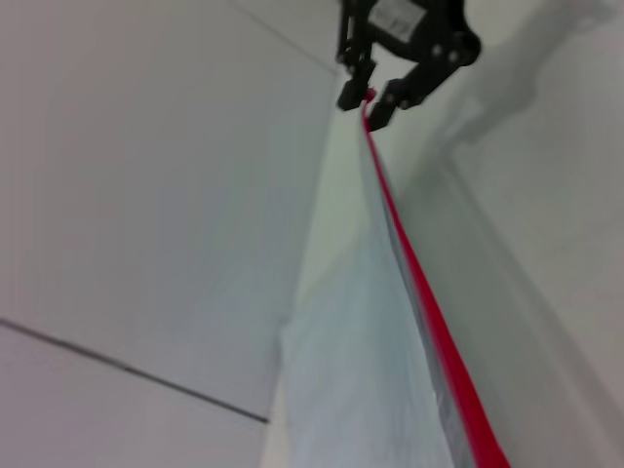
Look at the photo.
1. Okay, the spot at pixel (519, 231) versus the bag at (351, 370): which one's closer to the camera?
the spot at pixel (519, 231)
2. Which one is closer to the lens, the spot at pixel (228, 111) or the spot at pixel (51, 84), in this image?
the spot at pixel (51, 84)
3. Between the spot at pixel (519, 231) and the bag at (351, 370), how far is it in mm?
142 millimeters
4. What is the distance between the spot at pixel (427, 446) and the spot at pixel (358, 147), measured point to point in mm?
304 millimeters
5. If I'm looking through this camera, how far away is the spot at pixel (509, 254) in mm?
305 millimeters
